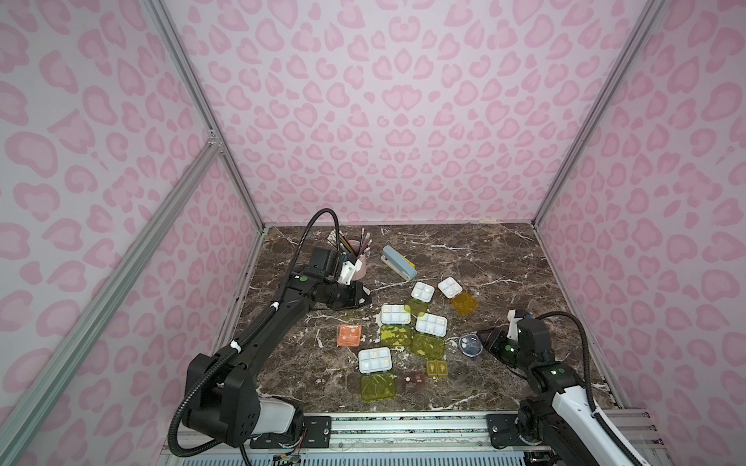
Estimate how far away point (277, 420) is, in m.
0.593
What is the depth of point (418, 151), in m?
1.026
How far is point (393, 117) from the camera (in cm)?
93.8
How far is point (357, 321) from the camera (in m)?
0.951
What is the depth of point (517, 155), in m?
1.037
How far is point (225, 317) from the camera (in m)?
1.021
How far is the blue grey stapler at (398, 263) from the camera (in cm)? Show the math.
Edge pixels: (382, 249), (414, 277)
Real size ≈ 15.5 cm
Apparent size = √((414 − 382)² + (277 − 249)²) = 43 px
Focal length ≈ 290 px
Depth = focal length × real size / apparent size = 290 × 15.5 / 43 = 104.5 cm
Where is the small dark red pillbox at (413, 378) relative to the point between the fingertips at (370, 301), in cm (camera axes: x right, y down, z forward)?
12.6, 23.0, 3.3
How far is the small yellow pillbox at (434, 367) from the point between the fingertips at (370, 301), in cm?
27.0
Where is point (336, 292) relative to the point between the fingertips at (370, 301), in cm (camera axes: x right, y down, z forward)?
-7.5, -4.3, -11.5
